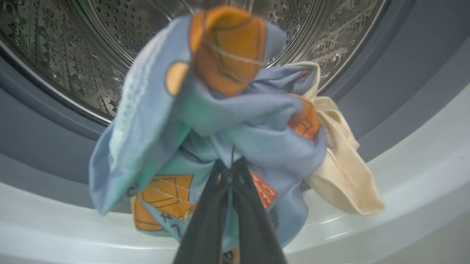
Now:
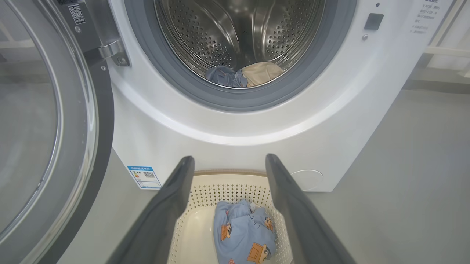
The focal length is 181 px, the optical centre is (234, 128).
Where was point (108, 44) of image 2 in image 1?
out of view
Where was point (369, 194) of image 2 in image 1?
out of view
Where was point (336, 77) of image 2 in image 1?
[435, 151]
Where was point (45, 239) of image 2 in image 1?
out of view
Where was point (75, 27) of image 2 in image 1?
out of view
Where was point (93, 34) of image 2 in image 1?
out of view
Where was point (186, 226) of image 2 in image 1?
out of view
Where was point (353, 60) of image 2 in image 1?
out of view
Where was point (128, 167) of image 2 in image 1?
out of view
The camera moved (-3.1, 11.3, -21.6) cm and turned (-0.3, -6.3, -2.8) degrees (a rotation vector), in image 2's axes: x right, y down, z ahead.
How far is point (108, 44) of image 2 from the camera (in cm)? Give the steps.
Same point in image 1: out of view, so can't triangulate
Estimated depth ≈ 26.1 cm
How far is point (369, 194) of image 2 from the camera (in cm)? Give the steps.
Same point in image 1: out of view, so can't triangulate
Estimated depth ≈ 53.7 cm
